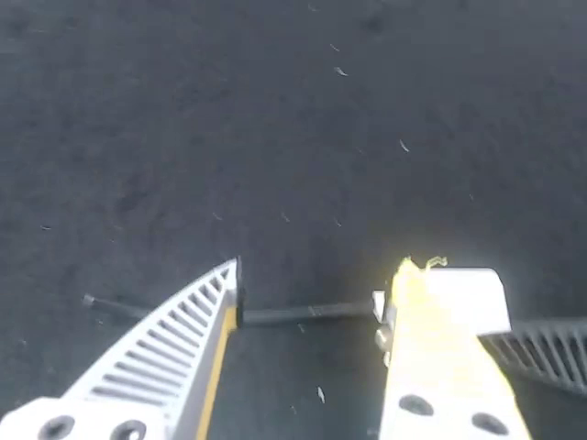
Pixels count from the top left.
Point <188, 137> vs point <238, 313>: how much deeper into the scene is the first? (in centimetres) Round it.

14

